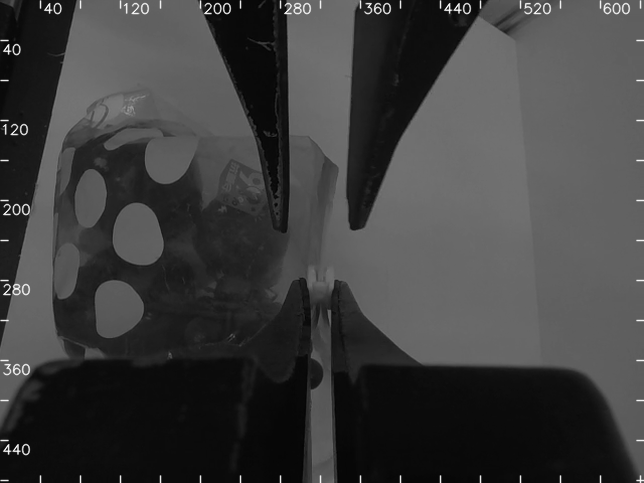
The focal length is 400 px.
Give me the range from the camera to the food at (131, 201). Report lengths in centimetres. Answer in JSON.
{"result_cm": 19.8}
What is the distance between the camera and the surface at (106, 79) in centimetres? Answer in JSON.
{"result_cm": 36.7}
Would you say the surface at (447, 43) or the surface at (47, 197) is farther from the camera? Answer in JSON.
{"result": "surface at (47, 197)"}
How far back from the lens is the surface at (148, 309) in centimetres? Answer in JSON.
{"result_cm": 19.6}
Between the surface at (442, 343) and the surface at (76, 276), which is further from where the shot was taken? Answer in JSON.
{"result": "surface at (442, 343)"}
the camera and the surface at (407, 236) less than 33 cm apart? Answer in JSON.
{"result": false}
